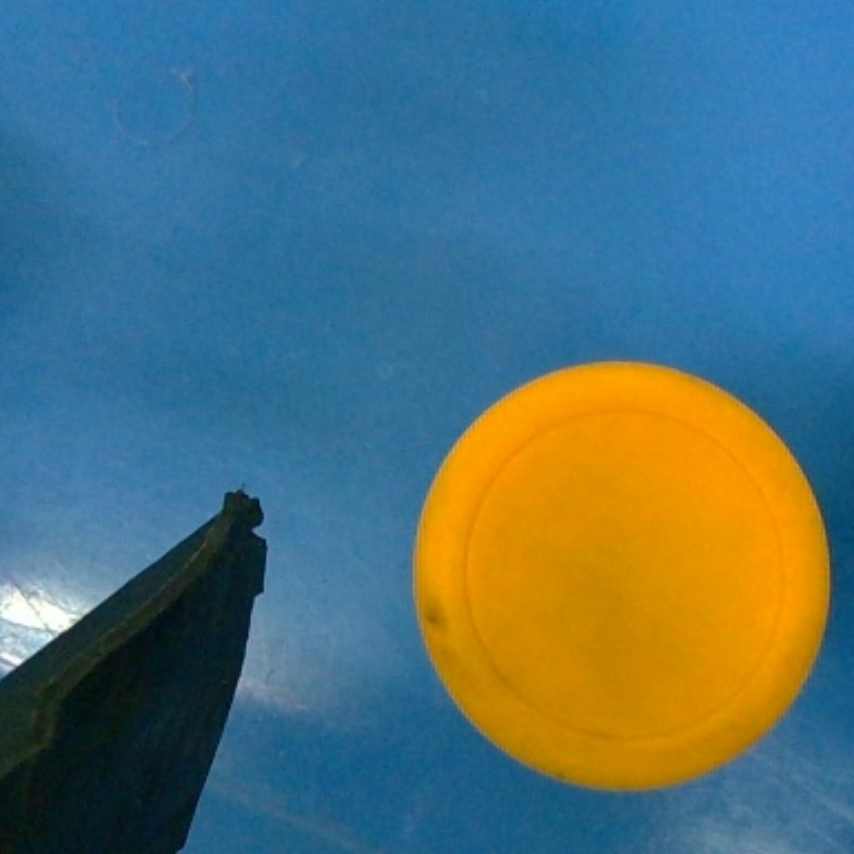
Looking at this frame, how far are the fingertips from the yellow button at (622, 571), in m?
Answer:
Approx. 0.022 meters.
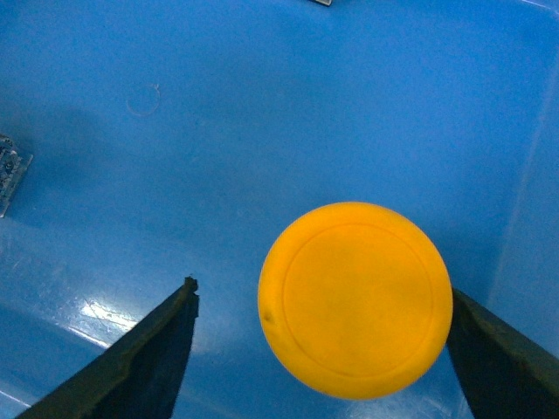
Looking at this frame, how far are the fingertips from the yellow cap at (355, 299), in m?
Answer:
Approx. 0.035 meters.
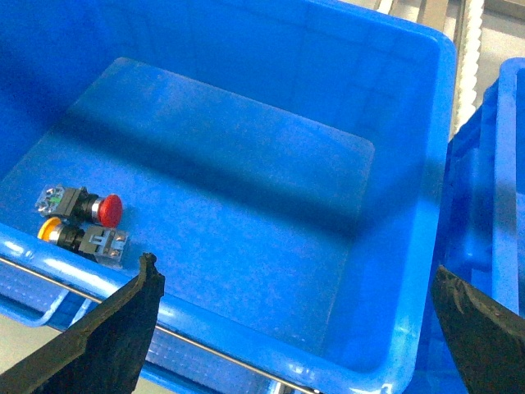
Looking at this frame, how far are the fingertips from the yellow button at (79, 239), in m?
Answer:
Approx. 0.284 meters.
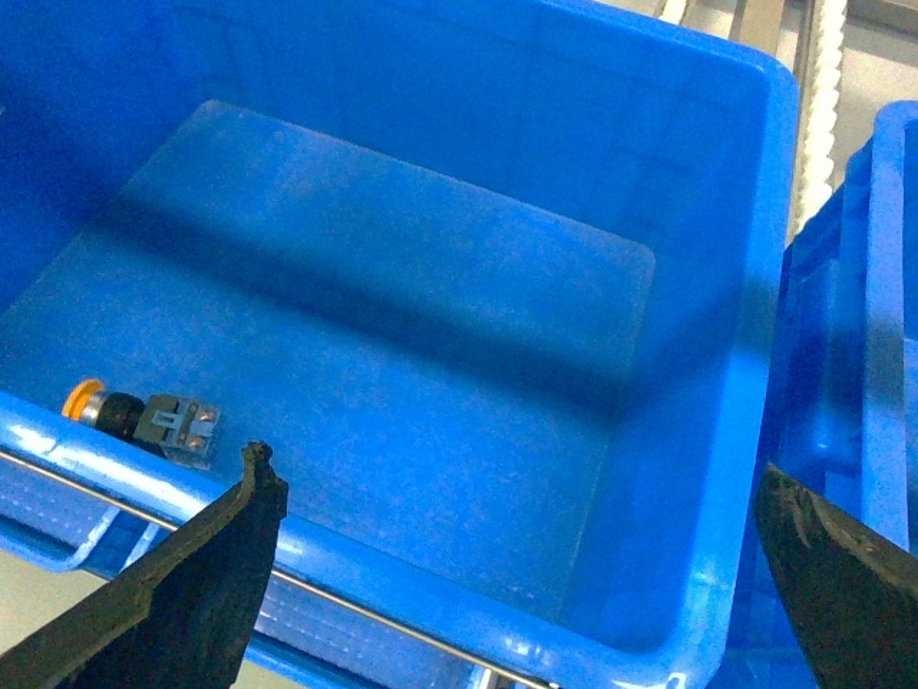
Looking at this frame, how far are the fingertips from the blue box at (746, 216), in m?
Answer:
Approx. 0.219 meters.
